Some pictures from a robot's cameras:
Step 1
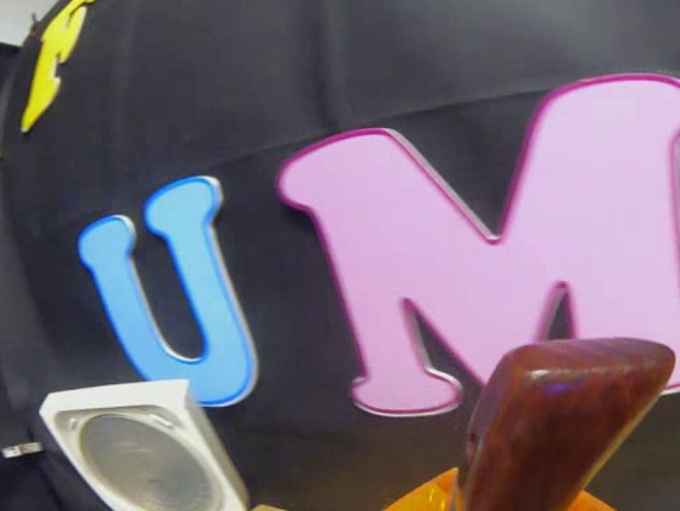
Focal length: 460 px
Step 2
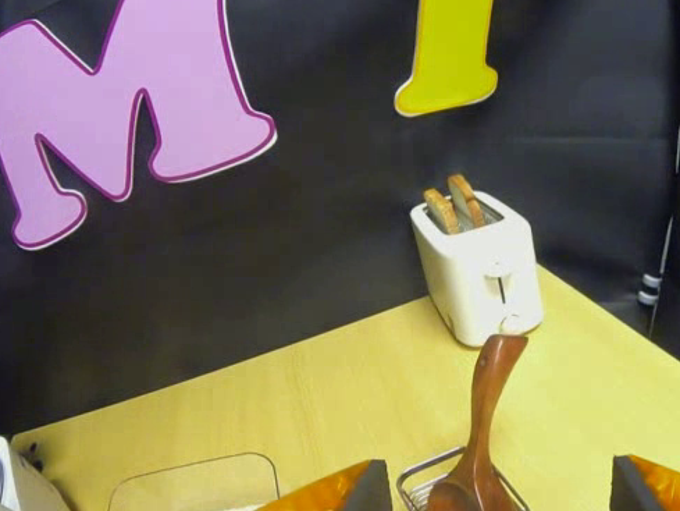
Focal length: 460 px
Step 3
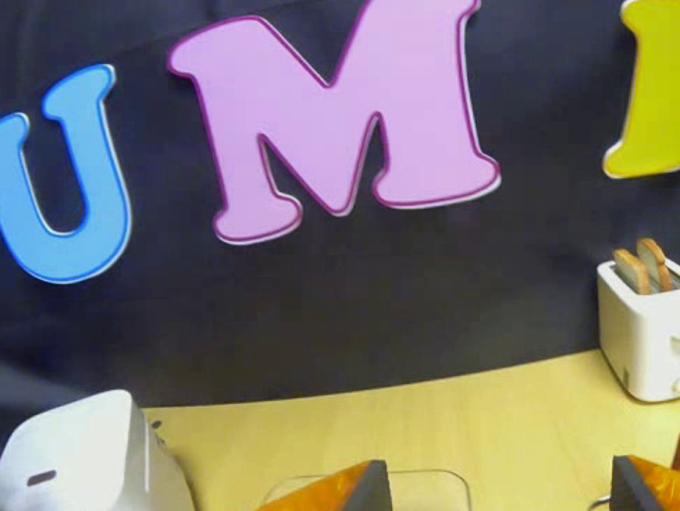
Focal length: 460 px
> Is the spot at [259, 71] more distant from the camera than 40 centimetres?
Yes
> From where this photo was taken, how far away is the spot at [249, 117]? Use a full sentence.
The range from the camera to the spot at [249, 117] is 52.1 centimetres.
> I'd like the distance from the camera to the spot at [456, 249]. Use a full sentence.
The spot at [456, 249] appears at a camera distance of 59.8 centimetres.
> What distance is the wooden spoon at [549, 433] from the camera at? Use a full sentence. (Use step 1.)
From the look of it, the wooden spoon at [549, 433] is 6.2 centimetres from the camera.
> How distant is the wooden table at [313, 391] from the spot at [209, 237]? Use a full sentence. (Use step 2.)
From the spot at [209, 237] to the wooden table at [313, 391] it is 27.8 centimetres.
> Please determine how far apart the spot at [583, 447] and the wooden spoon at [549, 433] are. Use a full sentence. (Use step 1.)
A straight line from the spot at [583, 447] to the wooden spoon at [549, 433] would be 0.8 centimetres long.
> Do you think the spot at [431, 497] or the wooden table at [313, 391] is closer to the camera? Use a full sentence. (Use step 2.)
Of the spot at [431, 497] and the wooden table at [313, 391], nearest the camera position is the spot at [431, 497].
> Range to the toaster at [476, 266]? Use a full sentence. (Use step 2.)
From where the picture was taken, the toaster at [476, 266] is about 52.1 centimetres away.
